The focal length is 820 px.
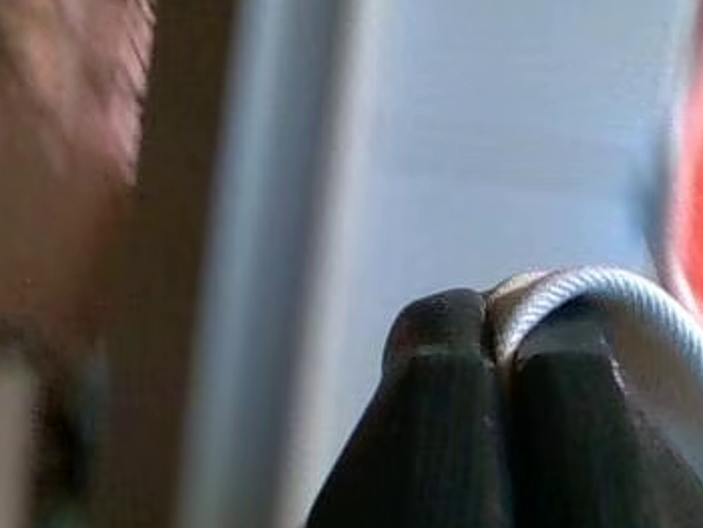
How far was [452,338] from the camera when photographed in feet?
0.260

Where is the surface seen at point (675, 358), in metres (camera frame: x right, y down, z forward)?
(0.037, 0.011, 0.091)

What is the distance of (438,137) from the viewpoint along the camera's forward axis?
1.209ft

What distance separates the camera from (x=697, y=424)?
94 mm

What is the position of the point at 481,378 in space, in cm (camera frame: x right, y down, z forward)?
(1.1, 1.0, 7.0)

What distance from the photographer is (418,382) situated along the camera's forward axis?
69mm

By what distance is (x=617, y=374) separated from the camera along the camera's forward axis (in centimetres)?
7.2

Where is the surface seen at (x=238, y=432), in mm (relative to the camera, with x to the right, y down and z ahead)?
(-54, 82, 394)

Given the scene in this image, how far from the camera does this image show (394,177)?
37.1 cm

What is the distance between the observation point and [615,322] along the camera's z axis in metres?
0.090

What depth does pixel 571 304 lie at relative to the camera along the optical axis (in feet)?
0.288

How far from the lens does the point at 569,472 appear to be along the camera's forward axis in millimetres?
61
